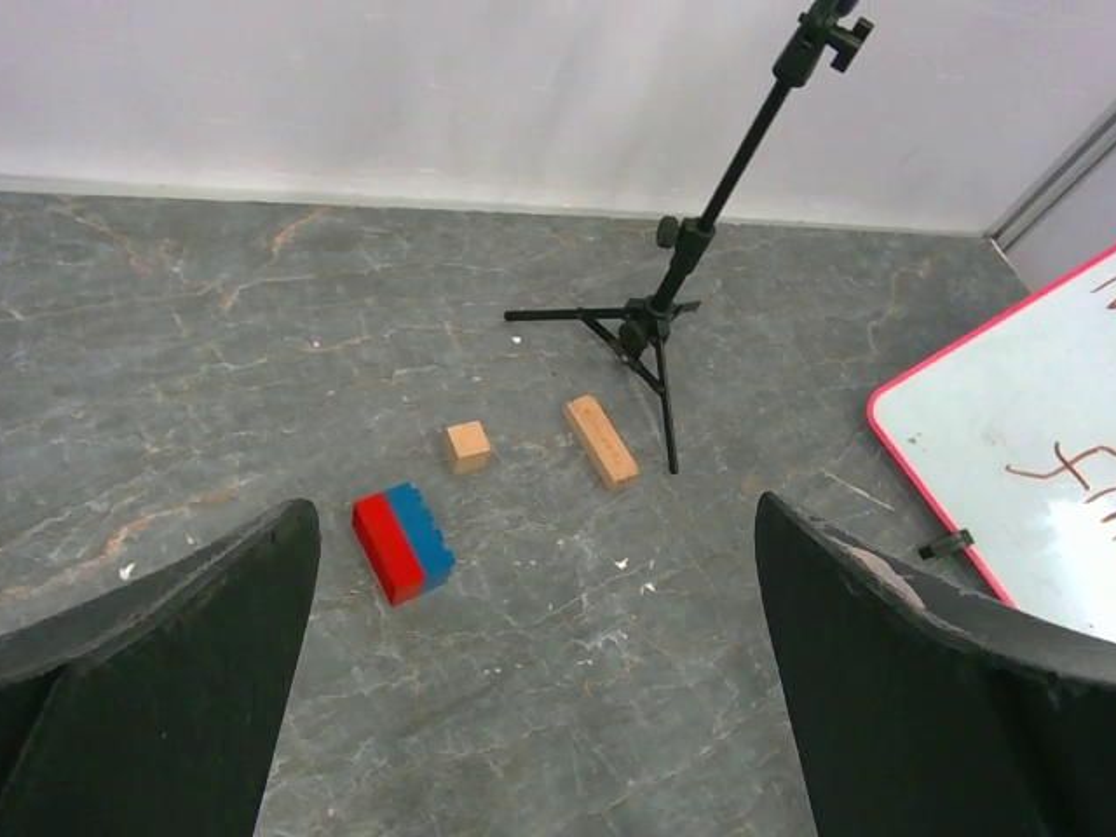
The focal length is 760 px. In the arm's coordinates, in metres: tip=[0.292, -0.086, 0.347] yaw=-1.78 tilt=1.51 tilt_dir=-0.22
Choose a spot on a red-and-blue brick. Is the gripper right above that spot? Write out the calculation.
Red-and-blue brick: pixel (410, 558)
Going straight down, the gripper lands at: (392, 803)
Gap right in the picture ≈ -0.005 m, ignoring height (the point only appears right of the landing spot because of the viewpoint)
Gap up in the picture ≈ 0.131 m
Picture right, in the arm's axes = (cos(yaw), sin(yaw)) = (cos(-1.78), sin(-1.78)) = (-0.208, -0.978)
Picture up, in the arm's axes = (-sin(yaw), cos(yaw)) = (0.978, -0.208)
Move = gap right × picture right + gap up × picture up = -0.005 × (-0.208, -0.978) + 0.131 × (0.978, -0.208) = (0.129, -0.022) m
Goal = tip + move = (0.292, -0.086) + (0.129, -0.022) = (0.421, -0.108) m
Length of the move = √(0.129² + (-0.022)²) = 0.131 m
Lined up (within 0.02 m)? 0.131 ≥ 0.02, so no
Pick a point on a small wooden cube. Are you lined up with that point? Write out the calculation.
Small wooden cube: pixel (468, 443)
Going straight down, the gripper lands at: (392, 803)
Gap right in the picture ≈ 0.025 m
Gap up in the picture ≈ 0.223 m
Picture right, in the arm's axes = (cos(yaw), sin(yaw)) = (cos(-1.78), sin(-1.78)) = (-0.208, -0.978)
Picture up, in the arm's axes = (-sin(yaw), cos(yaw)) = (0.978, -0.208)
Move = gap right × picture right + gap up × picture up = 0.025 × (-0.208, -0.978) + 0.223 × (0.978, -0.208) = (0.213, -0.071) m
Goal = tip + move = (0.292, -0.086) + (0.213, -0.071) = (0.505, -0.157) m
Length of the move = √(0.213² + (-0.071)²) = 0.225 m
Lined up (within 0.02 m)? 0.225 ≥ 0.02, so no
